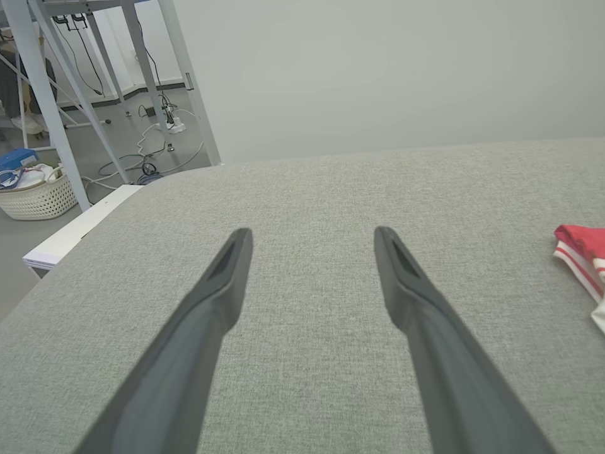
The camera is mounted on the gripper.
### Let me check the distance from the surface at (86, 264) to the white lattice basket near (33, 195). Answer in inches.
Approx. 46.7 in

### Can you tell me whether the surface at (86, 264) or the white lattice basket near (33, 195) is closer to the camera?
The surface at (86, 264)

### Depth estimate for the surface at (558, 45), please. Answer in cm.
Approx. 52.2 cm

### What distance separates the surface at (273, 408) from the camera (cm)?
Approx. 18.6 cm

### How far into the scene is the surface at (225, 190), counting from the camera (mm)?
Approx. 403 mm

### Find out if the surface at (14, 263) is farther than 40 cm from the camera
Yes

